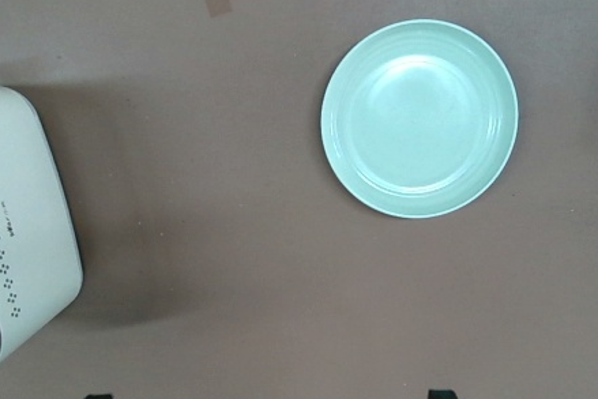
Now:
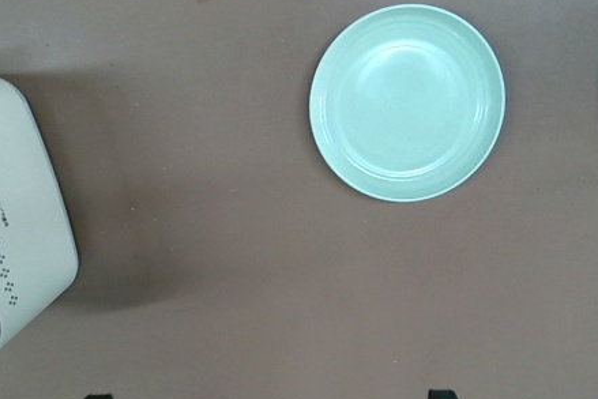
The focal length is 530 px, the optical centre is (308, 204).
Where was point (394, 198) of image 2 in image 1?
[405, 214]
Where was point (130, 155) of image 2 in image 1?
[138, 169]
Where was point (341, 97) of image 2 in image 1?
[352, 112]
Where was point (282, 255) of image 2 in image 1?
[291, 272]
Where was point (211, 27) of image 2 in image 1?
[223, 41]
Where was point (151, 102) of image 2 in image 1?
[161, 115]
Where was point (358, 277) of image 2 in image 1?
[368, 295]
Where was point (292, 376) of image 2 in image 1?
[298, 398]
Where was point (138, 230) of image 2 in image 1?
[144, 245]
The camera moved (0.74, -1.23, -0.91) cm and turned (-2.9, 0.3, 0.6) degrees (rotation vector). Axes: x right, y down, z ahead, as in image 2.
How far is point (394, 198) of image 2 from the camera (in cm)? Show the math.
Same point in image 1: (405, 214)
Lens distortion: small
With the camera's turn undone = (405, 214) rotated by (2.9, -0.3, -0.6) degrees = (402, 186)
Shift in y = 186 - 198 = -12 px
Pixels from centre = 186 - 204 = -18 px
Depth = (focal length × move down - pixels from centre × move ahead) / shift = (530 × (-1.23) - (-18) × (-0.91)) / (-12) = (-651.9 - 16.38) / (-12) = -668.28 / (-12) = 55.7 cm
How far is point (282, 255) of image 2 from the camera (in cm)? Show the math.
Same point in image 1: (291, 272)
Lens distortion: small
With the camera's turn undone = (291, 272) rotated by (2.9, -0.3, -0.6) degrees = (289, 245)
Shift in y = 245 - 255 = -10 px
Pixels from centre = 245 - 204 = 41 px
Depth = (focal length × move down - pixels from centre × move ahead) / shift = (530 × (-1.23) - 41 × (-0.91)) / (-10) = (-651.9 - (-37.31)) / (-10) = -614.59 / (-10) = 61.5 cm
